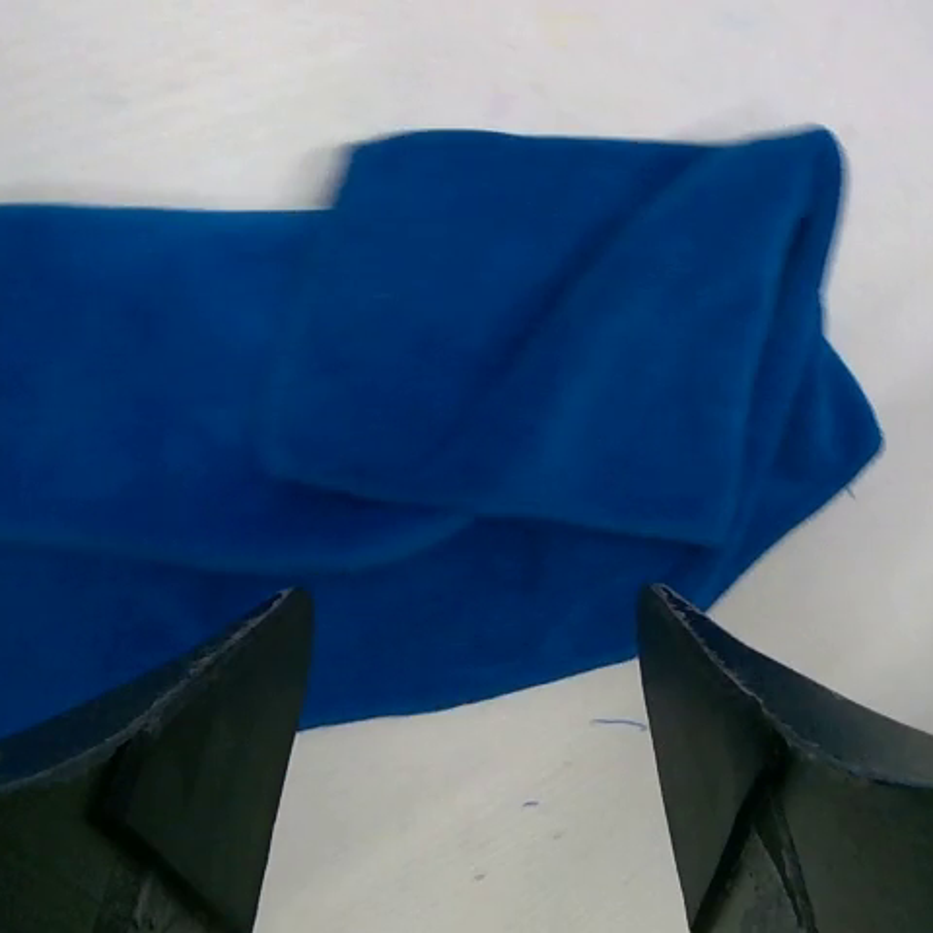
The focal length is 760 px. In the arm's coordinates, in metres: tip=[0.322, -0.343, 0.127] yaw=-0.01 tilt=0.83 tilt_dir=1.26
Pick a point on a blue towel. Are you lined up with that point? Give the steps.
Blue towel: pixel (486, 397)
Spot straight below the gripper: (399, 536)
Offset right in the picture ≈ 0.027 m
Offset up in the picture ≈ 0.042 m
Picture right, in the arm's axes = (cos(yaw), sin(yaw)) = (cos(-0.01), sin(-0.01)) = (1.000, -0.010)
Picture up, in the arm's axes = (-sin(yaw), cos(yaw)) = (0.010, 1.000)
Move = offset right × picture right + offset up × picture up = 0.027 × (1.000, -0.010) + 0.042 × (0.010, 1.000) = (0.027, 0.042) m
Target = tip + move = (0.322, -0.343) + (0.027, 0.042) = (0.349, -0.301) m
Length of the move = √(0.027² + 0.042²) = 0.050 m
Lined up (within 0.02 m)? 0.050 ≥ 0.02, so no
